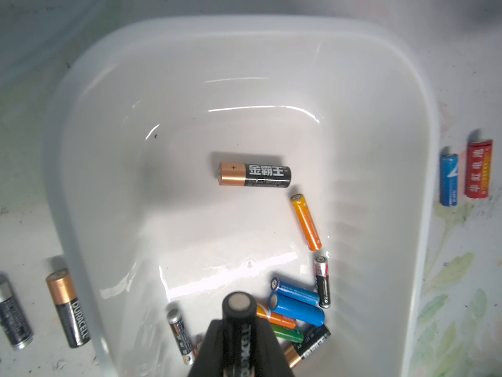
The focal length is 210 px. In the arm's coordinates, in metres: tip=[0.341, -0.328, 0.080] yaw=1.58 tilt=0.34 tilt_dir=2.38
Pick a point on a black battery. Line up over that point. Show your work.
Black battery: pixel (237, 329)
Spot straight below the gripper: (239, 320)
Offset right in the picture ≈ -0.004 m
Offset up in the picture ≈ 0.010 m (as if seen from straight overhead; perspective puts the point's pixel below the landing spot)
Picture right, in the arm's axes = (cos(yaw), sin(yaw)) = (cos(1.58), sin(1.58)) = (-0.009, 1.000)
Picture up, in the arm's axes = (-sin(yaw), cos(yaw)) = (-1.000, -0.009)
Move = offset right · picture right + offset up · picture up = -0.004 · (-0.009, 1.000) + 0.010 · (-1.000, -0.009) = (-0.010, -0.004) m
Goal = tip + move = (0.341, -0.328) + (-0.010, -0.004) = (0.331, -0.332) m
Distance to move = √((-0.010)² + (-0.004)²) = 0.011 m
Already lined up (within 0.02 m)? 0.011 < 0.02, so yes
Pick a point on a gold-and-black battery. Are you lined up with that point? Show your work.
Gold-and-black battery: pixel (254, 174)
Spot straight below the gripper: (239, 320)
Offset right in the picture ≈ 0.022 m
Offset up in the picture ≈ 0.055 m
Picture right, in the arm's axes = (cos(yaw), sin(yaw)) = (cos(1.58), sin(1.58)) = (-0.009, 1.000)
Picture up, in the arm's axes = (-sin(yaw), cos(yaw)) = (-1.000, -0.009)
Move = offset right · picture right + offset up · picture up = 0.022 · (-0.009, 1.000) + 0.055 · (-1.000, -0.009) = (-0.055, 0.022) m
Goal = tip + move = (0.341, -0.328) + (-0.055, 0.022) = (0.286, -0.306) m
Distance to move = √((-0.055)² + 0.022²) = 0.059 m
Lined up (within 0.02 m)? 0.059 ≥ 0.02, so no
